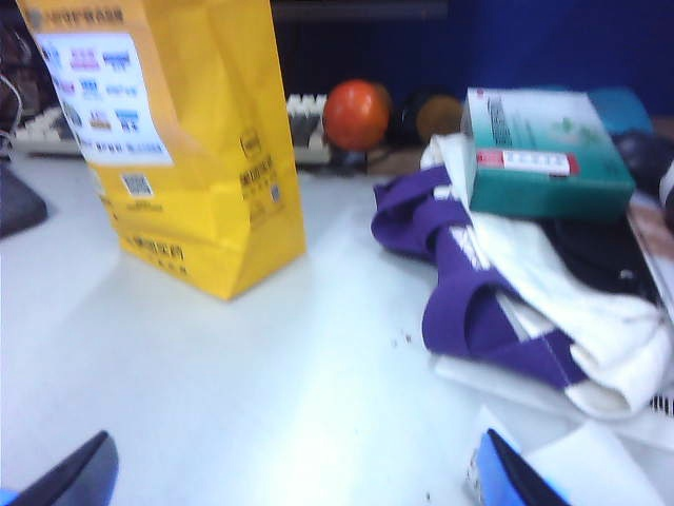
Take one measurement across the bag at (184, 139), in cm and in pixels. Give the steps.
True size: about 15.4 cm
Endpoints: (84, 155), (287, 123)
Apparent size = sqrt((287 - 84)^2 + (155 - 123)^2) = 206 px
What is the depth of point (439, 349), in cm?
30.9
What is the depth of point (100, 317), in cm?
36.9
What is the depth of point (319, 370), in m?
0.316
